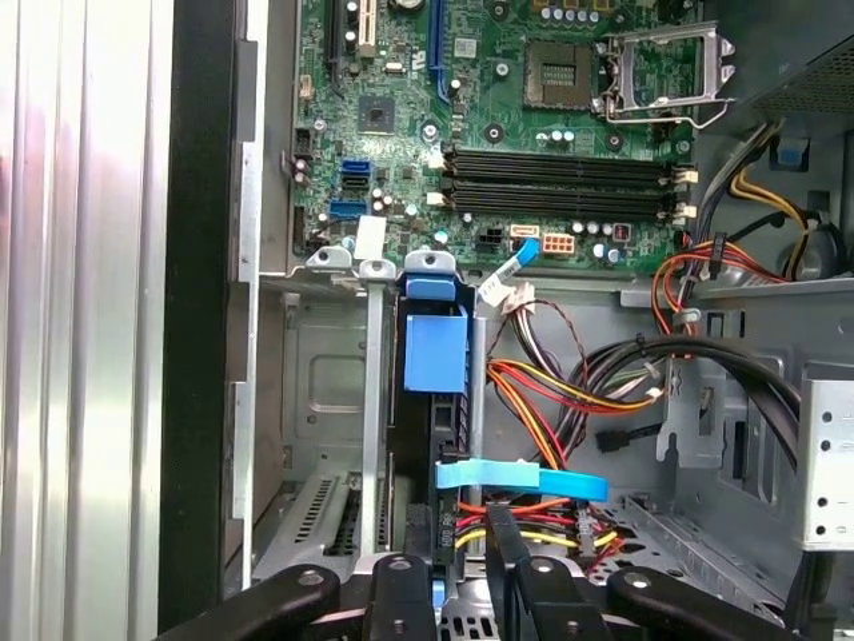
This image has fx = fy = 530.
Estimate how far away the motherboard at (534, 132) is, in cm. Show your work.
True span ≈ 24.1 cm
Endpoints: (296, 125), (692, 137)
Span in the image = √((692 - 296)² + (137 - 125)²) = 396 px
Depth = focal length × true span / span in the image = 530 × 24.1 / 396 = 32.3 cm
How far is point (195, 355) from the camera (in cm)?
16.0
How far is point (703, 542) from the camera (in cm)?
28.5
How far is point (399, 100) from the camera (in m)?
0.316
